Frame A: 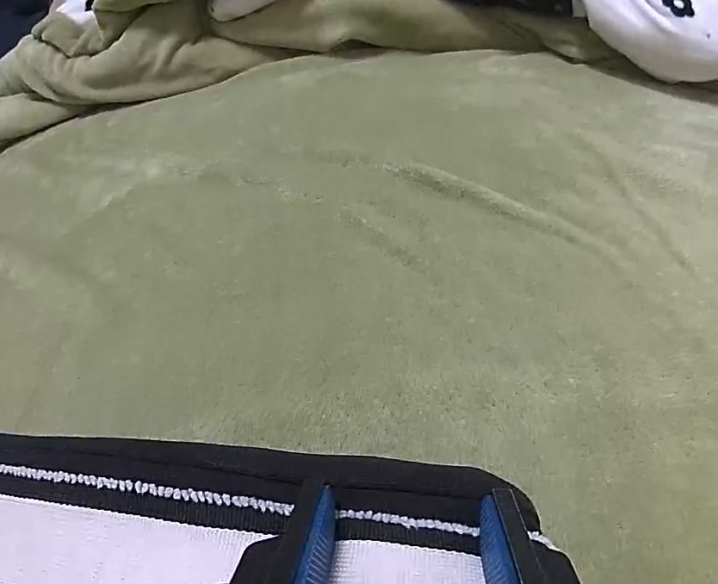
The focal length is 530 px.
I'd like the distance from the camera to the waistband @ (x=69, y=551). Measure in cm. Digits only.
10
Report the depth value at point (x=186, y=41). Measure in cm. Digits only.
49
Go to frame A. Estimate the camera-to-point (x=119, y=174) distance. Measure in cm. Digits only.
38
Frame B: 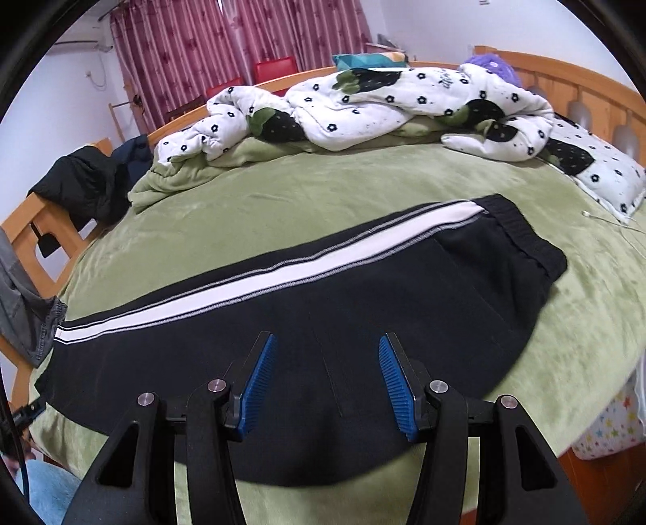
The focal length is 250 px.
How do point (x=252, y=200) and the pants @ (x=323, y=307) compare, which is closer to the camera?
pants @ (x=323, y=307)
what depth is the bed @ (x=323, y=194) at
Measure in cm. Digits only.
47
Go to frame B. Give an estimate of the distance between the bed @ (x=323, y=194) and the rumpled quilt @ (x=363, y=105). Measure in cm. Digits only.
35
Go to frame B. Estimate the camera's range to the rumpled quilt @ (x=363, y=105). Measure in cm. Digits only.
57
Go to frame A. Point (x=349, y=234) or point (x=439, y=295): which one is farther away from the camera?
point (x=349, y=234)
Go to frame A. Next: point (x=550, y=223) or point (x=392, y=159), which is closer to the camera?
point (x=550, y=223)
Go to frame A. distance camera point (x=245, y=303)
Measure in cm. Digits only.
23
